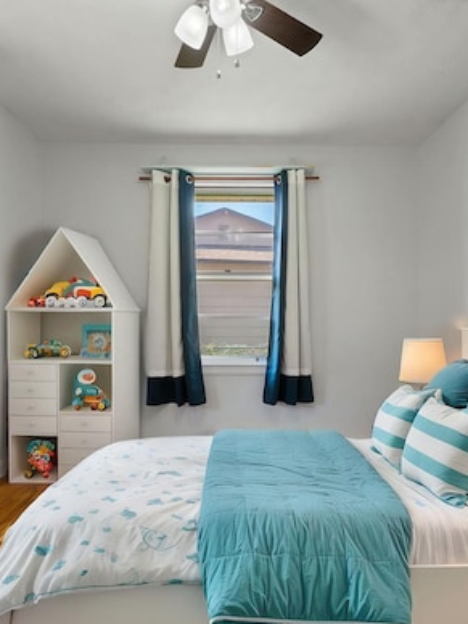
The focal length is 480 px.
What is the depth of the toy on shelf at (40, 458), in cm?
331.1
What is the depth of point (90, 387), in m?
3.449
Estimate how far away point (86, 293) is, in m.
3.418
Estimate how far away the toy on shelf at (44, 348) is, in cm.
348.8
